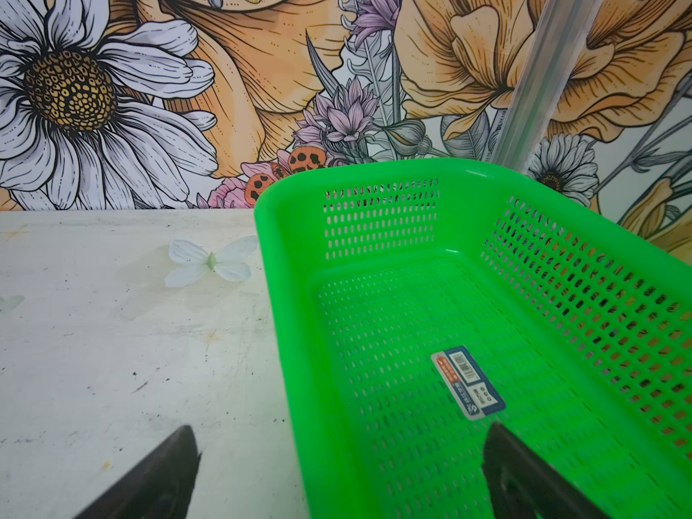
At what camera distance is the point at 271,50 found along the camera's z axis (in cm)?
34.7

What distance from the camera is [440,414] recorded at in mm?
206

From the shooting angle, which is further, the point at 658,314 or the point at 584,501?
the point at 658,314

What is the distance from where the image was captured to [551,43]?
0.347 m

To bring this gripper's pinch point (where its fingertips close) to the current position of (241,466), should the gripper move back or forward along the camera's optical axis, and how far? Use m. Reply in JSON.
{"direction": "forward", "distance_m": 0.085}

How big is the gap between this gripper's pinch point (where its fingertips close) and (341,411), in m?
0.118

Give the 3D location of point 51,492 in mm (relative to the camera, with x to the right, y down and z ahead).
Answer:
(-174, 128, 163)

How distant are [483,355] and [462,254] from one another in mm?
127

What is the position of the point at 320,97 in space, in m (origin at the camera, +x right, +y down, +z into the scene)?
(-0.033, -0.193, 0.381)

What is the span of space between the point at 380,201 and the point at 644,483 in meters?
0.271

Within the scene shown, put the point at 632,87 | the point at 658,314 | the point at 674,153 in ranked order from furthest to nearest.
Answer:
the point at 632,87 > the point at 674,153 > the point at 658,314

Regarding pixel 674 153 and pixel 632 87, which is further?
pixel 632 87

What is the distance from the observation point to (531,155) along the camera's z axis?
1.320 feet

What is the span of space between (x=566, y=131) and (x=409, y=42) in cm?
20.9

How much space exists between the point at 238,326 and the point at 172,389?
6.6 cm

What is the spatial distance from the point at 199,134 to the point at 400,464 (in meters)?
0.416

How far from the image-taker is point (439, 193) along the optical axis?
31.8 cm

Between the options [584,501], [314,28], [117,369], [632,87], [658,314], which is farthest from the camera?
[314,28]

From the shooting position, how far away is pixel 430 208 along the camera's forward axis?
1.073ft

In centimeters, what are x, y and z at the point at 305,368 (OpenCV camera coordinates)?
(-1.8, 4.6, 12.9)

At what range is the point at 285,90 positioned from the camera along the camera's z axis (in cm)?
37.2

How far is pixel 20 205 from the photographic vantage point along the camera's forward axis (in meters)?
0.414

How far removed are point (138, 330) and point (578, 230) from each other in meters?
0.381

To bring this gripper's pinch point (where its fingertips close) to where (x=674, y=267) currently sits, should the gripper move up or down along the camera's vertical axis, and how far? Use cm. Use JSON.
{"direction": "up", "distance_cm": 4.9}

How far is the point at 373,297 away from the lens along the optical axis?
0.944 ft

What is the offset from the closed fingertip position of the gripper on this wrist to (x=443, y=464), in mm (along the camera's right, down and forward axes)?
(63, 67, 88)

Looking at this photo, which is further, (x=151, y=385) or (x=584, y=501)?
(x=151, y=385)
